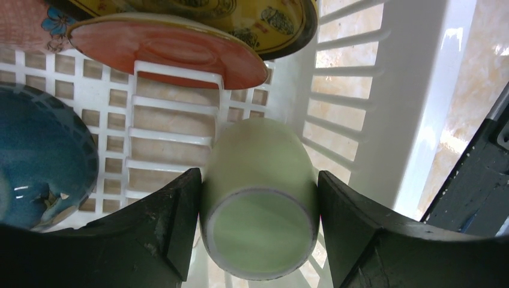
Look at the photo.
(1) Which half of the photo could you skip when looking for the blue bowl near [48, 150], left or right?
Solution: right
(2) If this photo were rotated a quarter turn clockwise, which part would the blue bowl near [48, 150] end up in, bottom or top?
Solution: top
